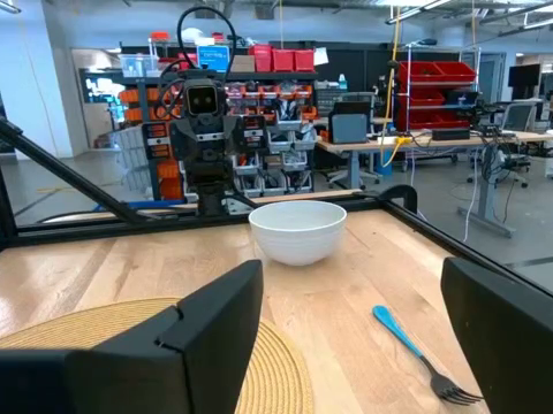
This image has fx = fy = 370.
How far away does the white bowl sit from the point where this was shot (millimetres)? Answer: ~520 mm
Not the length, the width: how wide is the white bowl (millimetres)? Answer: ~129 mm
The teal handle and the fork: which one is nearer to the camera? Answer: the fork
How distant is the fork at (447, 391) from the teal handle at (380, 312) (millimetres)? Answer: ~127 mm
